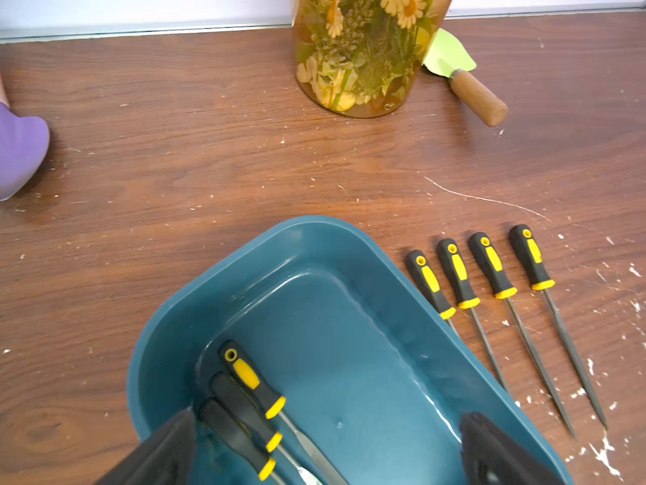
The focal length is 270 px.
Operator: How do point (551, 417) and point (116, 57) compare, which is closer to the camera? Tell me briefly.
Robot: Weighing point (551, 417) against point (116, 57) for camera distance, the nearer is point (551, 417).
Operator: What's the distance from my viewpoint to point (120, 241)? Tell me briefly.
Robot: Relative to the camera, point (120, 241) sits at a depth of 23.6cm.
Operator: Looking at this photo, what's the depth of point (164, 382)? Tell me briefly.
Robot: The range from the camera to point (164, 382) is 16.9cm.
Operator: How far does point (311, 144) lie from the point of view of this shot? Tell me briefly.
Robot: The camera is separated from point (311, 144) by 30.3cm.
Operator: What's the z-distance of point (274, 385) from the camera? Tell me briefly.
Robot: From the viewpoint of this photo, point (274, 385) is 20.2cm away.
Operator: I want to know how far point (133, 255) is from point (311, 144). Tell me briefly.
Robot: The Euclidean distance from point (133, 255) to point (311, 144) measures 19.8cm.
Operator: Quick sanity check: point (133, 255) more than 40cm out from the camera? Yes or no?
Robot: No.
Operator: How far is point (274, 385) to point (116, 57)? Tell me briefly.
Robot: Point (116, 57) lies at a distance from point (274, 385) of about 38.3cm.
